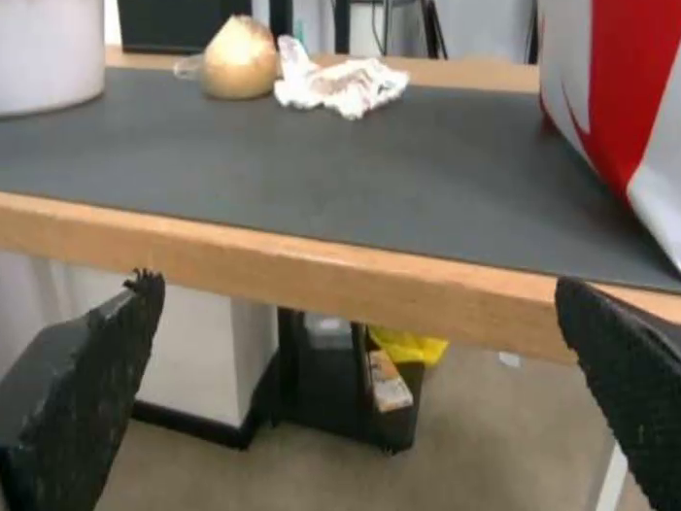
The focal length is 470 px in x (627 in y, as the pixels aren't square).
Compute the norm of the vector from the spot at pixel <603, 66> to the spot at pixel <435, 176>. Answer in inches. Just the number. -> 4.0
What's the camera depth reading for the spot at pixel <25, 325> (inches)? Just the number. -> 49.1
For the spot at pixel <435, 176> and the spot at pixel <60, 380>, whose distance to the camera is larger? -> spot at pixel <435, 176>
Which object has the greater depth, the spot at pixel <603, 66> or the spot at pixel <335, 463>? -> spot at pixel <335, 463>
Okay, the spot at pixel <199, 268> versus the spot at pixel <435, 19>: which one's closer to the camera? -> spot at pixel <199, 268>
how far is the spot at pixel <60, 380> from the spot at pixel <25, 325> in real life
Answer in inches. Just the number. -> 56.2
